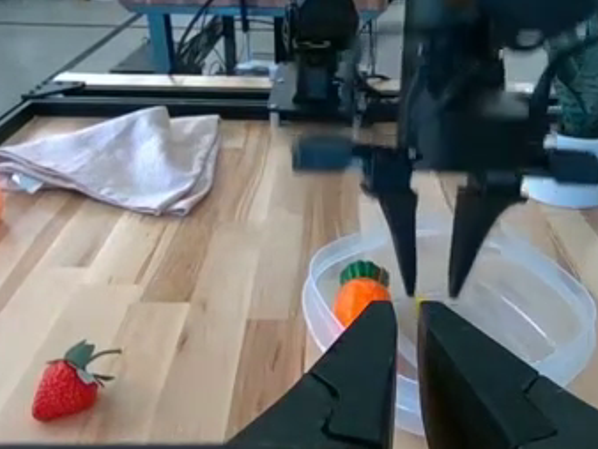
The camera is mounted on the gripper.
Input: Does the strawberry appear on the left or right relative to the tool tip?
Output: left
Input: Could you estimate how far the strawberry is from the camera? Answer in m.
Output: about 0.326 m
